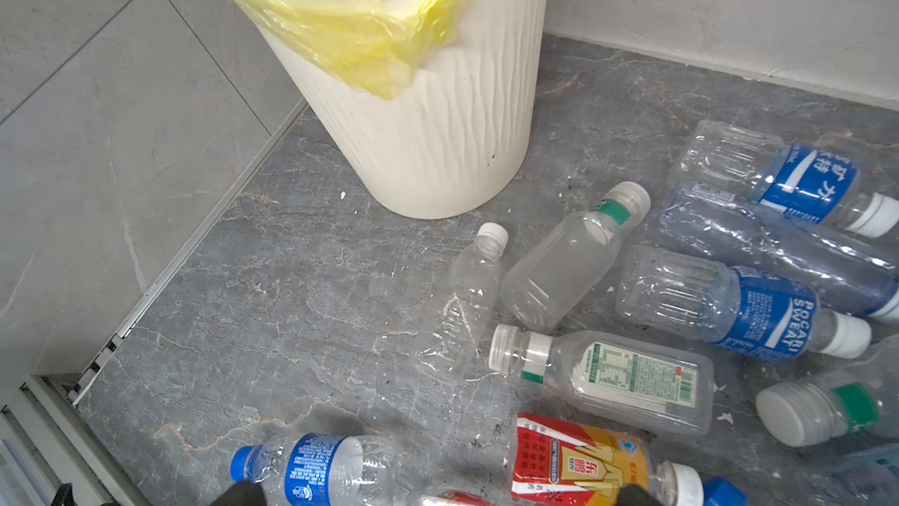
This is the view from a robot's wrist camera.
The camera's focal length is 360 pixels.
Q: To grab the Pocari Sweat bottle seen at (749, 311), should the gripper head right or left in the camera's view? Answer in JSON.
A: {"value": "right"}
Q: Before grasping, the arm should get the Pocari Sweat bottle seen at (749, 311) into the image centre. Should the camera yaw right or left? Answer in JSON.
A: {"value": "right"}
